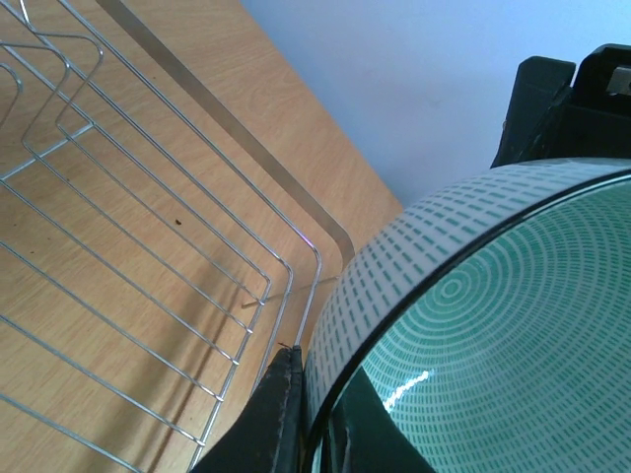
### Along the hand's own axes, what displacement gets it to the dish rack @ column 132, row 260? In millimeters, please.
left: 140 mm, down: 74 mm and forward: 181 mm

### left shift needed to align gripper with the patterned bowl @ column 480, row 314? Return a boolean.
false

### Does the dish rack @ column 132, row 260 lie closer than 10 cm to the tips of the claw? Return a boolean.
false

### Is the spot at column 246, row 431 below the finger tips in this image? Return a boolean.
true

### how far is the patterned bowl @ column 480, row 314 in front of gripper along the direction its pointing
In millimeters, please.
38 mm

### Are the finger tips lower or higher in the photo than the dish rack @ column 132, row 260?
lower

